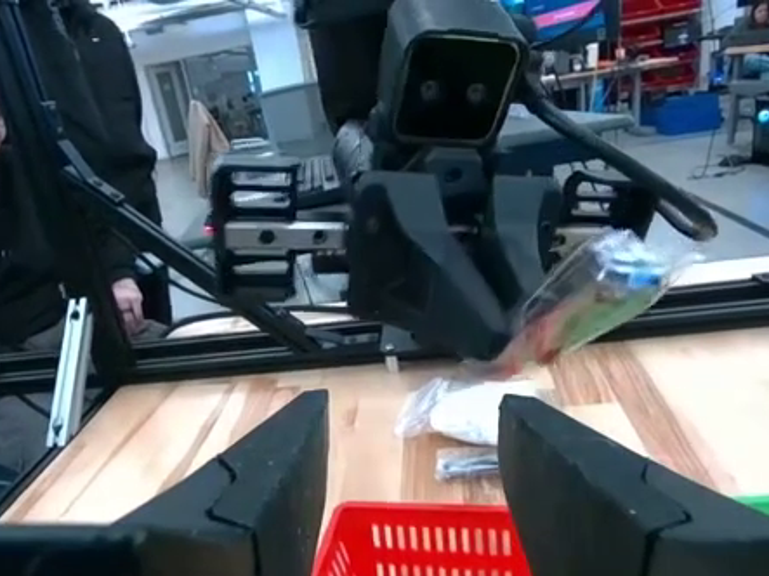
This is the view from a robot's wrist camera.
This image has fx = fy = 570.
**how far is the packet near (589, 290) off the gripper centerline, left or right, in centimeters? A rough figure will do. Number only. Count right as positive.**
4

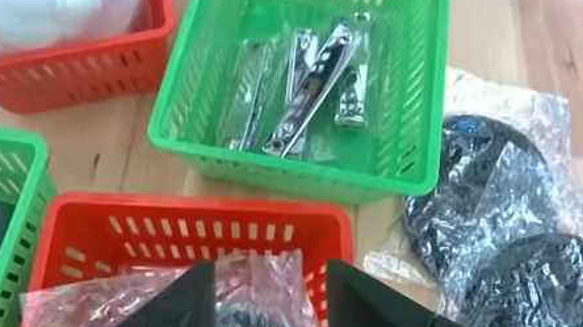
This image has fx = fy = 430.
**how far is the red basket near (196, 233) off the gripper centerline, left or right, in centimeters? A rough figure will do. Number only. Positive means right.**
-3

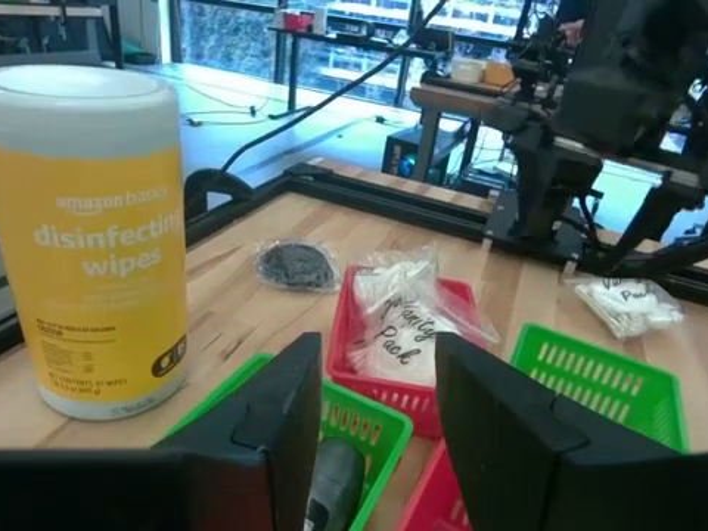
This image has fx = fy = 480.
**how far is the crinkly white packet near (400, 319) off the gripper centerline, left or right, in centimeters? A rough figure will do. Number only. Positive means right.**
3

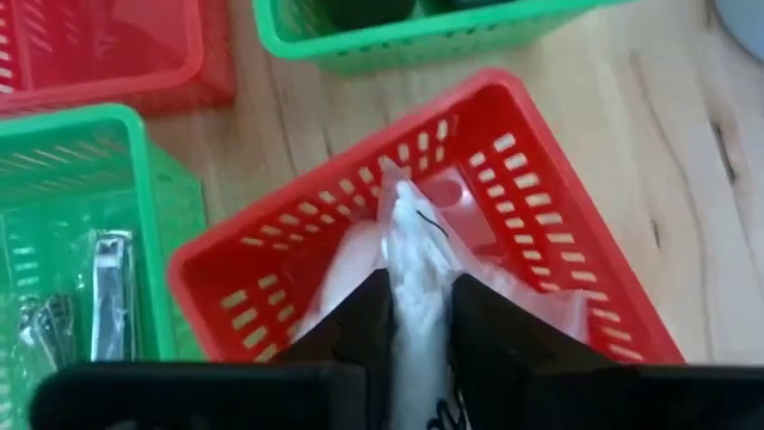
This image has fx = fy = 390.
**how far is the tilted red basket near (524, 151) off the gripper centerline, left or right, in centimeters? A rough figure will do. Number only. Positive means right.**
3

